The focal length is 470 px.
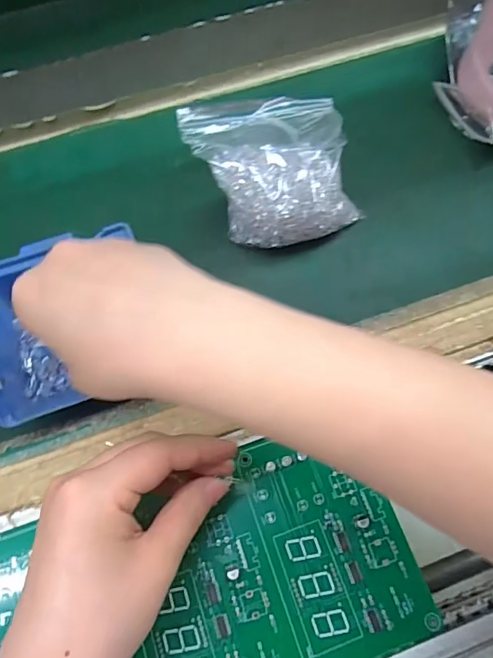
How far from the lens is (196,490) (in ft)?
0.773

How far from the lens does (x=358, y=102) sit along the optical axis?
0.378m

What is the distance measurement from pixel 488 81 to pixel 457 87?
0.029 metres

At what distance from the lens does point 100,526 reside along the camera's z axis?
7.31 inches

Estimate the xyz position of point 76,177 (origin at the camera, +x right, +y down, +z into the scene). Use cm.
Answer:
(-13.1, -11.7, 36.6)

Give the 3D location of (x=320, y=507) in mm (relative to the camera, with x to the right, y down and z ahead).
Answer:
(43, 103, 275)

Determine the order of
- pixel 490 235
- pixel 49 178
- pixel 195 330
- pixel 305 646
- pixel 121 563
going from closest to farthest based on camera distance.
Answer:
pixel 195 330 < pixel 121 563 < pixel 305 646 < pixel 490 235 < pixel 49 178

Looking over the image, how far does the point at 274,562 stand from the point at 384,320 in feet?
0.526

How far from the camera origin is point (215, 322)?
0.567 ft

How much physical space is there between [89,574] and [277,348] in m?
0.114

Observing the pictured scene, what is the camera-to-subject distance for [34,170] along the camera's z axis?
369 millimetres

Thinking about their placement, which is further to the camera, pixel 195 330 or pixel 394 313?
pixel 394 313

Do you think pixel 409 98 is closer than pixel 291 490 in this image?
No

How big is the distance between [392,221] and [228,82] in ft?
0.583

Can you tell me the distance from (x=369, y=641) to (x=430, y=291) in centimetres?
20.9

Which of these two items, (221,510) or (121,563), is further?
(221,510)

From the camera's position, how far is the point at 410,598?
0.845 feet

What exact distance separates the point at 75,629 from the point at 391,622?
0.166 meters

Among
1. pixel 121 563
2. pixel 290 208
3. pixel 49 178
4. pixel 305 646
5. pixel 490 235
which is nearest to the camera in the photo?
pixel 121 563

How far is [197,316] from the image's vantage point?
0.173 metres

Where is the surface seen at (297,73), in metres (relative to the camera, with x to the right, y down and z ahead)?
(0.043, -0.213, 0.396)

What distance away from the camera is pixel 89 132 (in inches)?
15.15

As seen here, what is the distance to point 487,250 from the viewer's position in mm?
326
